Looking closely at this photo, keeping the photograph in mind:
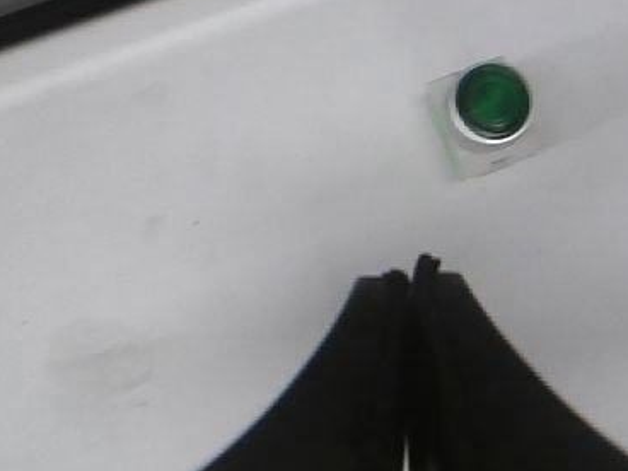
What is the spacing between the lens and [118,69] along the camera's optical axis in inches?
13.32

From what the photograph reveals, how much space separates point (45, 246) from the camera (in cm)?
33.6

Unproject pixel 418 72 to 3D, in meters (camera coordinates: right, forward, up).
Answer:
(0.042, 0.330, 0.065)

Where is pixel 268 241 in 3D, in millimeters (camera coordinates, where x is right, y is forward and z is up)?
(-17, 332, -2)

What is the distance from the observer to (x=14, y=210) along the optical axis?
33.8 centimetres

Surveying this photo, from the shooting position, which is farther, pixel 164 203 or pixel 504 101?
pixel 164 203

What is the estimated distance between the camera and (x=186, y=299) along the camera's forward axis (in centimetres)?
33.2

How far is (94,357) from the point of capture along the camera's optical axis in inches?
13.12

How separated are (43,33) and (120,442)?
6.32 inches

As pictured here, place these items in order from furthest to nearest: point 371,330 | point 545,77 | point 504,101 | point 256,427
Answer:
1. point 545,77
2. point 504,101
3. point 371,330
4. point 256,427

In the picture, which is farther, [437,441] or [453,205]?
[453,205]

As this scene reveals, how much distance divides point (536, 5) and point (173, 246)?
0.174 meters

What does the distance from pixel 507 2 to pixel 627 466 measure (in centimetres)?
28.7

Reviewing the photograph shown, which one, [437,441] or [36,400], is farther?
[36,400]

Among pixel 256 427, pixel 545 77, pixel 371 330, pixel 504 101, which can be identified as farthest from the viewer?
pixel 545 77

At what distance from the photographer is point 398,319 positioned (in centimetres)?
10.6

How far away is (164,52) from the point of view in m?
0.337

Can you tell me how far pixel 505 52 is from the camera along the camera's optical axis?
1.074 ft

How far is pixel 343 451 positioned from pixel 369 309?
0.036 m

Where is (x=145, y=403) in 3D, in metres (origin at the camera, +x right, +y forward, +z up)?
(-0.061, 0.331, -0.061)

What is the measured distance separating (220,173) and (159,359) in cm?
7.3

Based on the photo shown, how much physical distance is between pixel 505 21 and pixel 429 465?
266 millimetres

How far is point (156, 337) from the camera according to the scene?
332 mm
